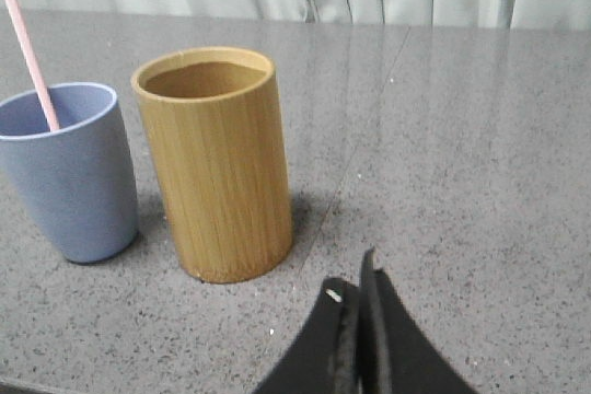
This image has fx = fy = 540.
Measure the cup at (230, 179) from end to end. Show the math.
Actual size ≈ 15.1 cm
Edge pixels: (196, 48), (256, 276)
Size in the image = √((256 − 196)² + (276 − 48)²) = 236 px
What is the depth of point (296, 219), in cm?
40.5
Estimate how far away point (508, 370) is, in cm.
28.7
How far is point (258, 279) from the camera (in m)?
0.352
